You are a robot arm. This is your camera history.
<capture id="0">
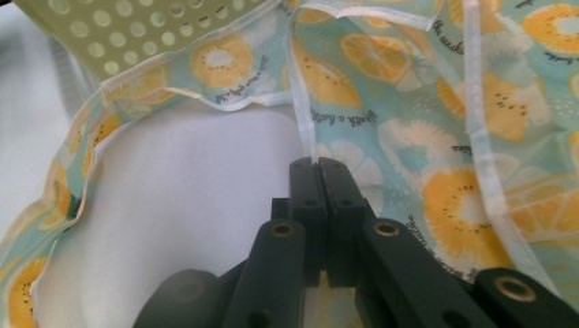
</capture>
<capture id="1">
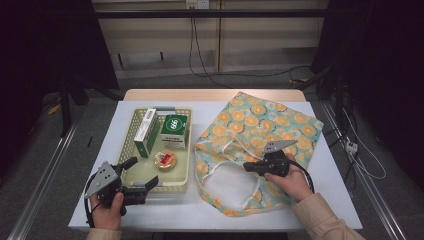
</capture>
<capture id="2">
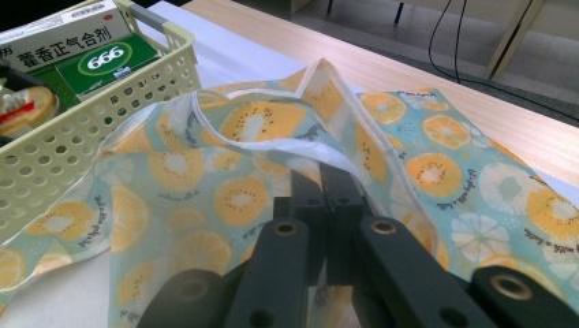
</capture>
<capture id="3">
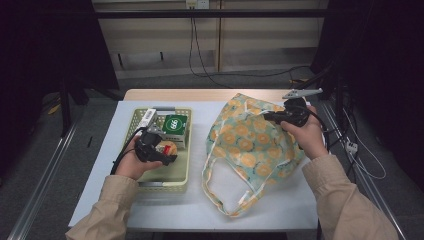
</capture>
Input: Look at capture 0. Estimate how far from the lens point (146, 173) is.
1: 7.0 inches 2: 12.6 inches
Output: 1
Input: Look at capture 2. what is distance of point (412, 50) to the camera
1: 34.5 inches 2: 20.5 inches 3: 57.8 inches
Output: 3
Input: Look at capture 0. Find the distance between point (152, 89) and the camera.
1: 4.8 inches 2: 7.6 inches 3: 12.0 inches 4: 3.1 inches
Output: 2
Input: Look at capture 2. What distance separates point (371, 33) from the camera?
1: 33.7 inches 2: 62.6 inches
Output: 2
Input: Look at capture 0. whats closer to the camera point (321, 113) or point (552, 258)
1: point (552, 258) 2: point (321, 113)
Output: 1
